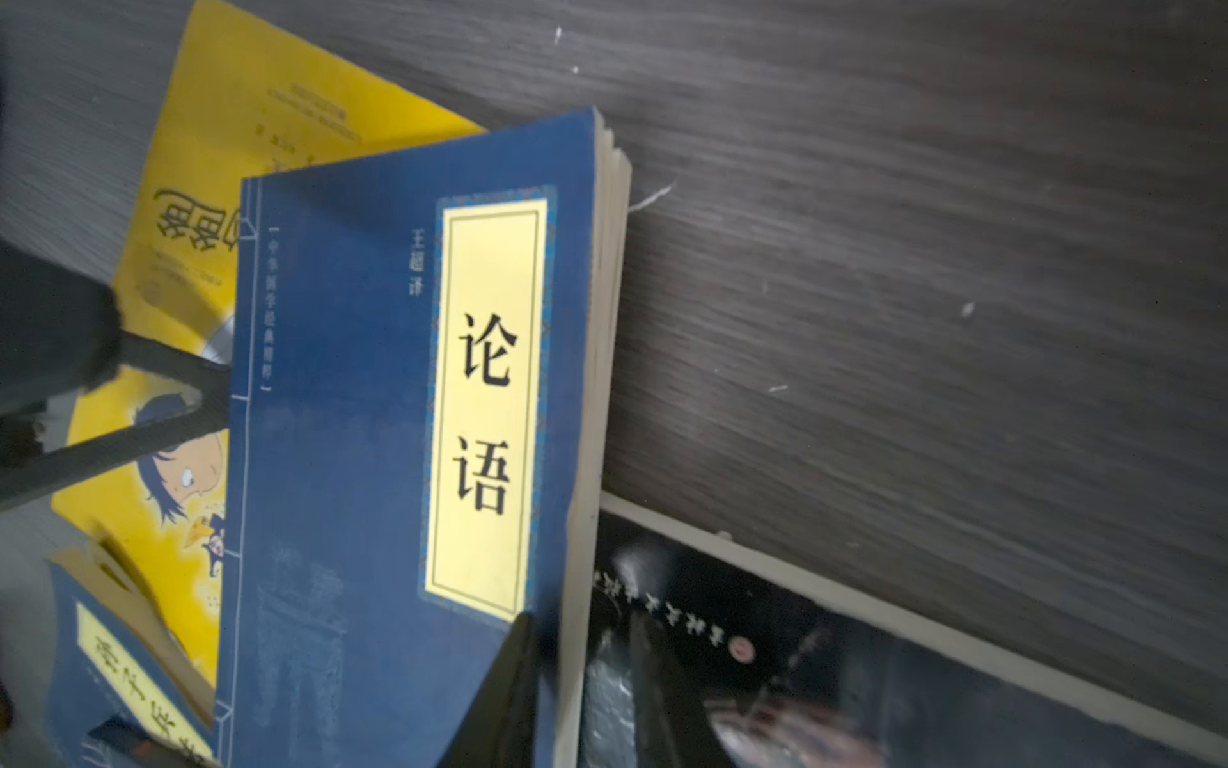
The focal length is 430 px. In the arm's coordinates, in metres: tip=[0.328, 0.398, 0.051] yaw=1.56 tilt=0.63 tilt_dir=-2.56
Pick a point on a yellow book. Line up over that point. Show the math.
Yellow book: at (266, 105)
Spot straight below the gripper: (589, 624)
Error right in the image ≈ -0.118 m
Error up in the image ≈ 0.143 m
Image right, in the arm's axes = (cos(yaw), sin(yaw)) = (cos(1.56), sin(1.56)) = (0.011, 1.000)
Image up, in the arm's axes = (-sin(yaw), cos(yaw)) = (-1.000, 0.011)
Move = error right × image right + error up × image up = -0.118 × (0.011, 1.000) + 0.143 × (-1.000, 0.011) = (-0.144, -0.116) m
Target = tip + move = (0.328, 0.398) + (-0.144, -0.116) = (0.184, 0.282) m
Length of the move = √((-0.144)² + (-0.116)²) = 0.185 m
Already lined up (within 0.02 m)? 0.185 ≥ 0.02, so no
